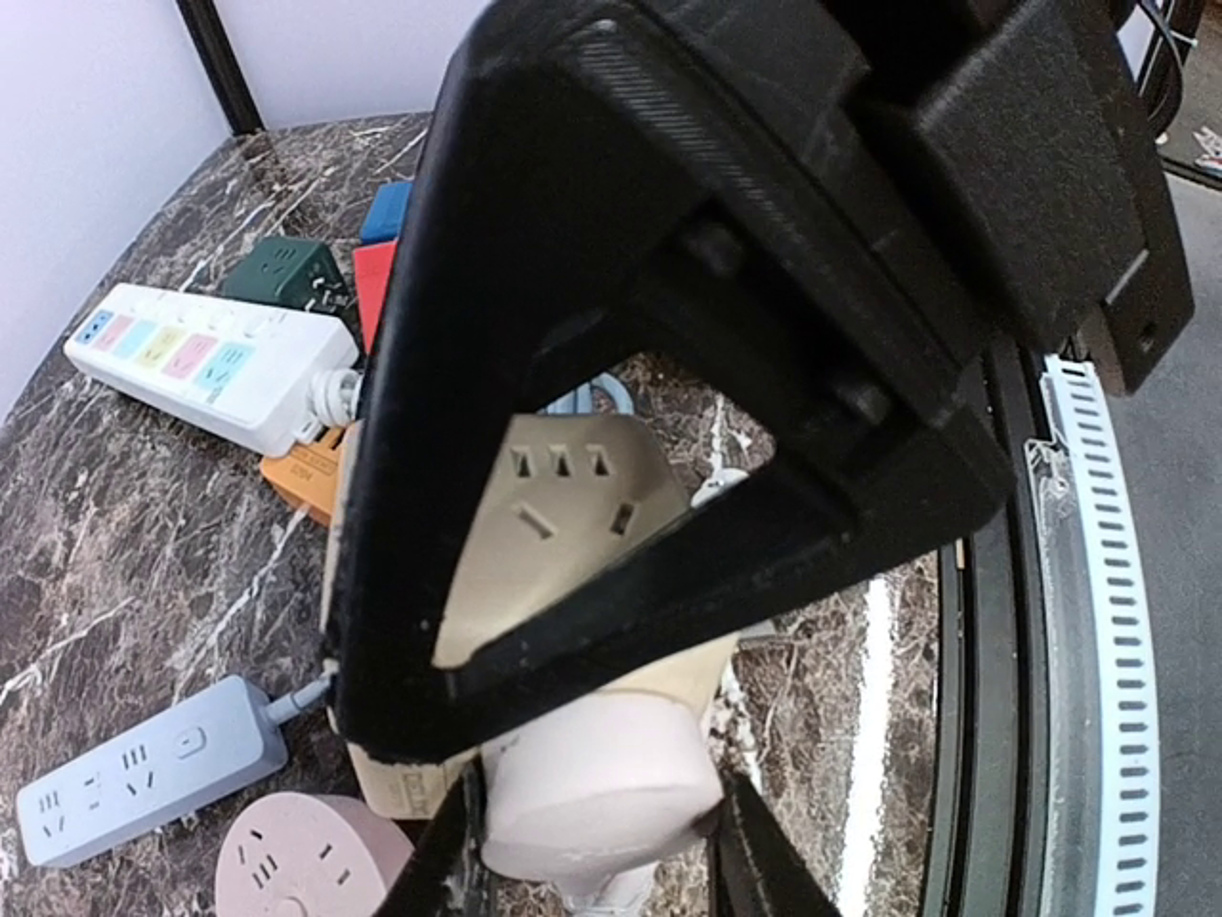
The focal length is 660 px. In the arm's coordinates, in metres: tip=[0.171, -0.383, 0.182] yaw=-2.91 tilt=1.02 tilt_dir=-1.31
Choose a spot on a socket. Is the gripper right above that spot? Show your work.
Socket: at (214, 744)
Where the gripper would land: (610, 808)
Gap right in the picture: about -0.182 m
Gap up in the picture: about 0.025 m
Picture right, in the arm's axes = (cos(yaw), sin(yaw)) = (cos(-2.91), sin(-2.91)) = (-0.973, -0.230)
Picture up, in the arm's axes = (-sin(yaw), cos(yaw)) = (0.230, -0.973)
Move = gap right * picture right + gap up * picture up = -0.182 * (-0.973, -0.230) + 0.025 * (0.230, -0.973) = (0.183, 0.018) m
Goal = tip + move = (0.171, -0.383) + (0.183, 0.018) = (0.354, -0.365) m
Length of the move = sqrt(0.183^2 + 0.018^2) = 0.184 m
Lined up (within 0.02 m)? 0.184 >= 0.02, so no
